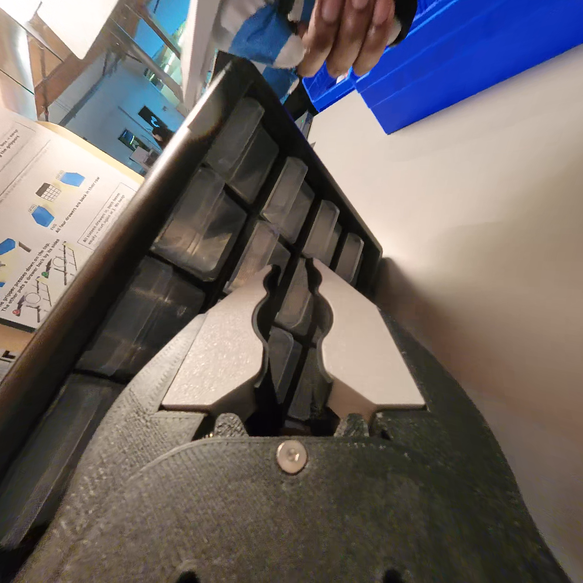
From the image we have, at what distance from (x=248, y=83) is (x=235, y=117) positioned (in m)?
0.022

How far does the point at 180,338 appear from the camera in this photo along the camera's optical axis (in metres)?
0.084

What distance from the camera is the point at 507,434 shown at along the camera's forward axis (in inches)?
5.97

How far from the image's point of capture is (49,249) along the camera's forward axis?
37.7 cm

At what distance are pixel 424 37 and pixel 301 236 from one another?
27.2 cm

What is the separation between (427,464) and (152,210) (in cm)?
13.2

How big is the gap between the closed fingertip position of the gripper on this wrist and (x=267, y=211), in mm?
47

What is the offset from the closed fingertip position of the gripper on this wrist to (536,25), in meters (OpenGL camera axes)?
(0.237, 0.241, -0.084)

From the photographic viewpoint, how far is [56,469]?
93mm

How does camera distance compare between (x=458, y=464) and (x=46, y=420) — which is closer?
(x=458, y=464)

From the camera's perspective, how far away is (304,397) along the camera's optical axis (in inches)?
7.74

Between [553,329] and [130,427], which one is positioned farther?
[553,329]

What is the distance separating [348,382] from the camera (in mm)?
69

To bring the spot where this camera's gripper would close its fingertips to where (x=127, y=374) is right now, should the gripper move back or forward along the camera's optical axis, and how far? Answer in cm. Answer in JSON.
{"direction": "back", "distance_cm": 3.8}

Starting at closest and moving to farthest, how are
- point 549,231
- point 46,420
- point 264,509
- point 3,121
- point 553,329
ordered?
point 264,509
point 46,420
point 553,329
point 549,231
point 3,121

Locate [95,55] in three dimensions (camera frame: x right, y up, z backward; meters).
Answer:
(-3.686, 4.446, -4.600)

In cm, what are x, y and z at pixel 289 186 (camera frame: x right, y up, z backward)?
(-0.2, 7.7, -18.0)

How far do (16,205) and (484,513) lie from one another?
1.863 feet

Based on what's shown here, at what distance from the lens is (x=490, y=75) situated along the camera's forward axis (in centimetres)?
28.0

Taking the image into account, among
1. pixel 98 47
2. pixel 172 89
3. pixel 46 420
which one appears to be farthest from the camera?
pixel 98 47

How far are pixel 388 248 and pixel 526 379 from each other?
16.7 cm

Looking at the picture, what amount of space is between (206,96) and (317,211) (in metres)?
0.110

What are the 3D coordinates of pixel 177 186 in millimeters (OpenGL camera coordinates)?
(-56, 51, -119)

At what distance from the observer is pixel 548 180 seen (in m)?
0.203

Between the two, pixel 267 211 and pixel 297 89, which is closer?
pixel 267 211

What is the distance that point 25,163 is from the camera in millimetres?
370

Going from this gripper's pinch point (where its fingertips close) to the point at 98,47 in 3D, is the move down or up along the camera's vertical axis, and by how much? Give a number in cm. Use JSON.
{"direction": "up", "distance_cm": 454.0}
